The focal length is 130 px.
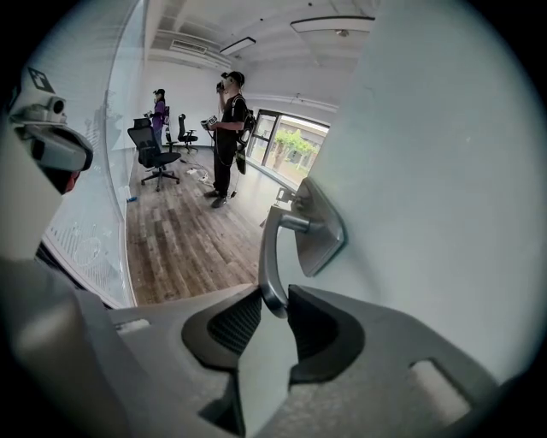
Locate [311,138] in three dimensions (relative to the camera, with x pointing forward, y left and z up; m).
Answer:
(2.674, -0.817, 1.870)

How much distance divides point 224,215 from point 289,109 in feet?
9.54

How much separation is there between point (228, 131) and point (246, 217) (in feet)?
3.56

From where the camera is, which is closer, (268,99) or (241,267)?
(241,267)

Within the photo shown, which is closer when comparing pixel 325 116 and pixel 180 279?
pixel 180 279

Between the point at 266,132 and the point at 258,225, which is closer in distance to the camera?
the point at 258,225

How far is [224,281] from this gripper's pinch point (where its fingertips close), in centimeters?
113.2

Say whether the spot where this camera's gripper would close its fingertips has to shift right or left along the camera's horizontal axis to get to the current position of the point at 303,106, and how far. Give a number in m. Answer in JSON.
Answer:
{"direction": "right", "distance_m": 0.628}

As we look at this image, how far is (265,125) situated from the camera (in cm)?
323.5

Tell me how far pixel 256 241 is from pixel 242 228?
0.25 m

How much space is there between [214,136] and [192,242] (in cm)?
117.1

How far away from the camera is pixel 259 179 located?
292.5 cm

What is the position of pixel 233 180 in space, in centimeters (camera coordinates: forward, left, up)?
(248.1, 85.3, 78.0)

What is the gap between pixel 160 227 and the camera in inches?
44.54

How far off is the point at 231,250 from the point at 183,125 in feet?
12.12

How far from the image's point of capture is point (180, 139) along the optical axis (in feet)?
8.79

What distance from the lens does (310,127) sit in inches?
102.66

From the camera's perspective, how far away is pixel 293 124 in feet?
9.32

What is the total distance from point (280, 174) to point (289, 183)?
494mm

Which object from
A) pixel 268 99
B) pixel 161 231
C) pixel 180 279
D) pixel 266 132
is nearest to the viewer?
pixel 180 279

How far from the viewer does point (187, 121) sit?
2.82 meters

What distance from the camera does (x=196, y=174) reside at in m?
2.17

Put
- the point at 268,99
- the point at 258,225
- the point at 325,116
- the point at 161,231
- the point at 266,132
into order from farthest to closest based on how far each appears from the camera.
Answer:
the point at 266,132 > the point at 268,99 > the point at 325,116 > the point at 258,225 > the point at 161,231

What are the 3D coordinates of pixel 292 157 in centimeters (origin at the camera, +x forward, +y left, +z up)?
(310.1, -41.9, 154.8)

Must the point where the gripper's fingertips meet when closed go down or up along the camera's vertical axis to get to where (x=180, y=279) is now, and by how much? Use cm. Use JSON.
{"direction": "down", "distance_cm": 45.0}

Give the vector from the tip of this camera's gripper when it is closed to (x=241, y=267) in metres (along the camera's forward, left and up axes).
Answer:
(1.072, 0.326, -0.411)

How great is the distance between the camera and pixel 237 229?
152.4cm
